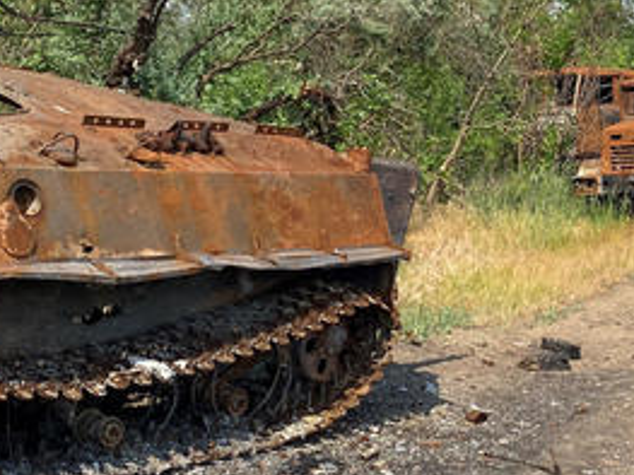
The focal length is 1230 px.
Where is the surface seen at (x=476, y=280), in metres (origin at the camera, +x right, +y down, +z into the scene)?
(1.69, 0.46, 12.95)

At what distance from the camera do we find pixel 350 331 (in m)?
7.98

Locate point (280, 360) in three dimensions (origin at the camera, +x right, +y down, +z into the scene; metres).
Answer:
(-0.21, 0.73, 7.34)

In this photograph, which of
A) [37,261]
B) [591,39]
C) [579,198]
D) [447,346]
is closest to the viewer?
[37,261]

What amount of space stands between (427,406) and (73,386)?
3.13 metres

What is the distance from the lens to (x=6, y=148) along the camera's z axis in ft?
20.0

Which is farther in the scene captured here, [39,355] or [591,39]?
[591,39]

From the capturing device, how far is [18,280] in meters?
6.03

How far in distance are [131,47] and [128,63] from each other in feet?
0.51

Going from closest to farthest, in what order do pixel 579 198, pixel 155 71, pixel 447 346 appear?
pixel 447 346 → pixel 155 71 → pixel 579 198

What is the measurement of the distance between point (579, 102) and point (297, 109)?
7441 millimetres

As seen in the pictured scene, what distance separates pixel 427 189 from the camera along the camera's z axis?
690 inches

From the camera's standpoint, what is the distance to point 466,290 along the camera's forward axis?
1261 cm

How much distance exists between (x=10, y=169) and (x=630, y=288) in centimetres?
941

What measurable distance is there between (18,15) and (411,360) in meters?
4.54

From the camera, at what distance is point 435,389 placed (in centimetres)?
889

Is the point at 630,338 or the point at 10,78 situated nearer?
the point at 10,78

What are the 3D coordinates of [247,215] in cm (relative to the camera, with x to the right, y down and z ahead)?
(-39, -12, 711)

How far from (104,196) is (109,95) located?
171 centimetres

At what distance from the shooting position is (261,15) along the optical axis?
44.8 ft

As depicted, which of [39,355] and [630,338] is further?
[630,338]

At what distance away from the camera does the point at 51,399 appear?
6021 mm

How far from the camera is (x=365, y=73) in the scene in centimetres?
1643
